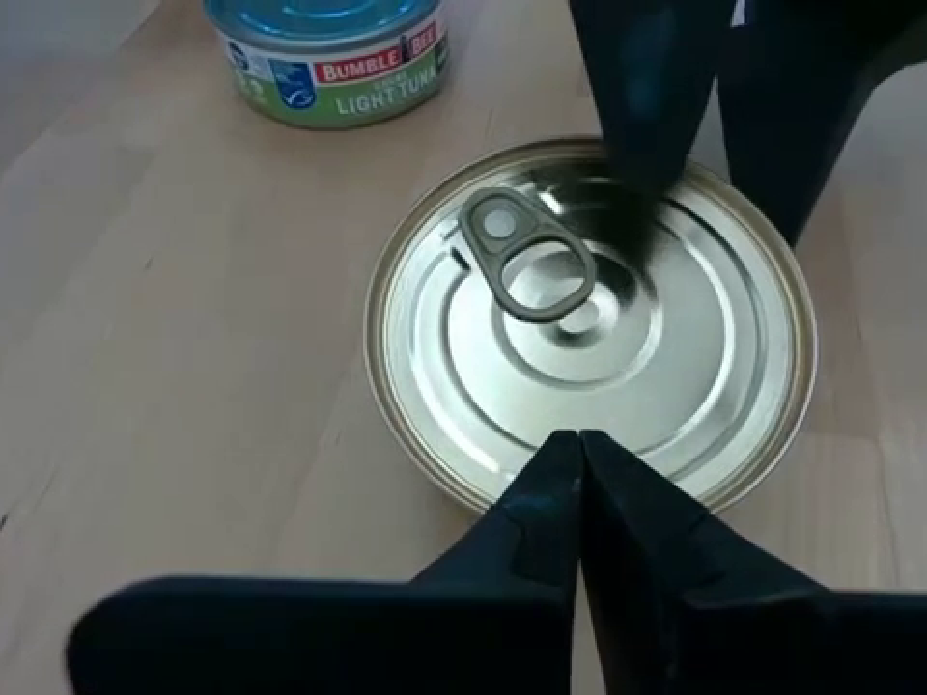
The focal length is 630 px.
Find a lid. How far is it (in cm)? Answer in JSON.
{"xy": [671, 363], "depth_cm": 12.3}
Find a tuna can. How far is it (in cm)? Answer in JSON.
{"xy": [337, 60], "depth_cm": 19.8}
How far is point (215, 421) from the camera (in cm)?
15.5
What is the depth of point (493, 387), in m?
0.120
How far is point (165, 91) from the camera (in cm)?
22.6
